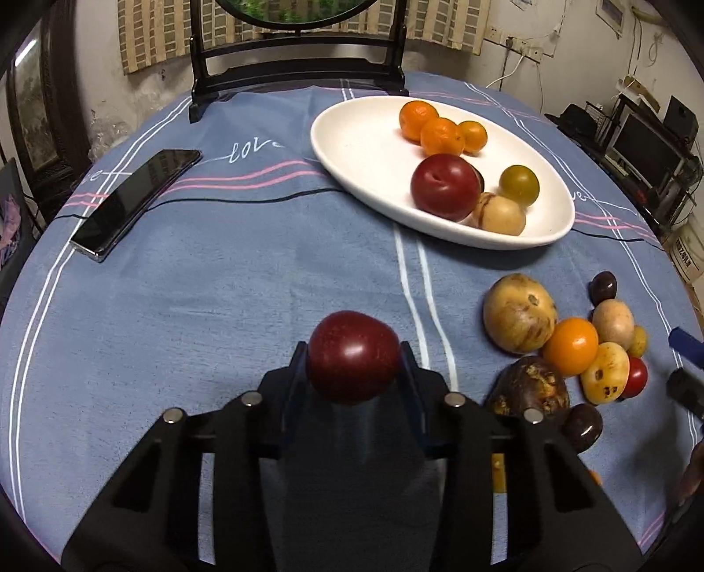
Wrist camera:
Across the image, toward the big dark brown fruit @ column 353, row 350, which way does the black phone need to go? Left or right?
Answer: right
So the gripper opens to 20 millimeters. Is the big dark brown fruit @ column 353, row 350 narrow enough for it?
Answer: nope
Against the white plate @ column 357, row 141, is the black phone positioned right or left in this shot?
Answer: left
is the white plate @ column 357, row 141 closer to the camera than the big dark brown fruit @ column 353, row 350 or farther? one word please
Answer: farther
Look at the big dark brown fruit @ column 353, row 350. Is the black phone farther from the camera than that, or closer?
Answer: farther
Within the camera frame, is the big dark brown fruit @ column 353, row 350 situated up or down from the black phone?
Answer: down
